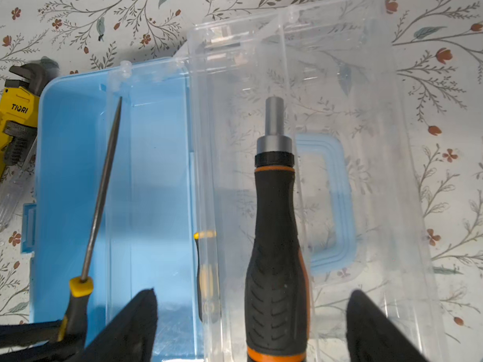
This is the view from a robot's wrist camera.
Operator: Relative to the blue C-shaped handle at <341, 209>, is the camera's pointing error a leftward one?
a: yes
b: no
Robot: a
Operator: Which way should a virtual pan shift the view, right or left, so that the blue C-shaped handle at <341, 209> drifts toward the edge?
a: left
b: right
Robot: a
